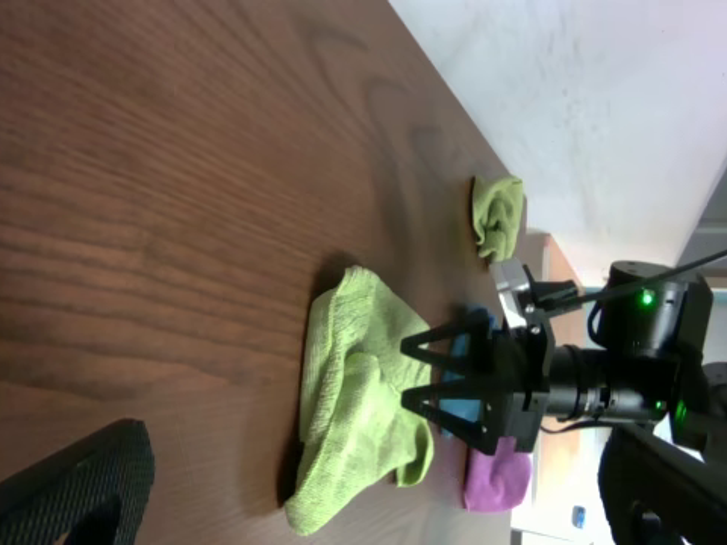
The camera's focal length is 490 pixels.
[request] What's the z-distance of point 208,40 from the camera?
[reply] 27.4 cm
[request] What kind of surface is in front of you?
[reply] It's a brown wooden surface with a visible grain.
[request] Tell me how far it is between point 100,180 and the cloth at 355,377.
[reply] 21.7 cm
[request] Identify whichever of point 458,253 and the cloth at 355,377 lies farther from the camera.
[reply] Point 458,253
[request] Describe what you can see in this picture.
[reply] A black robot arm with a two-fingered gripper reaches over a brown wooden table with green, blue and magenta cloths on it, seen from a wrist camera with its own dark gripper fingers at the edges.
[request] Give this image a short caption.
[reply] Robot gripper among colourful cloths
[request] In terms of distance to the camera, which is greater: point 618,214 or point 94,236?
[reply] Point 618,214
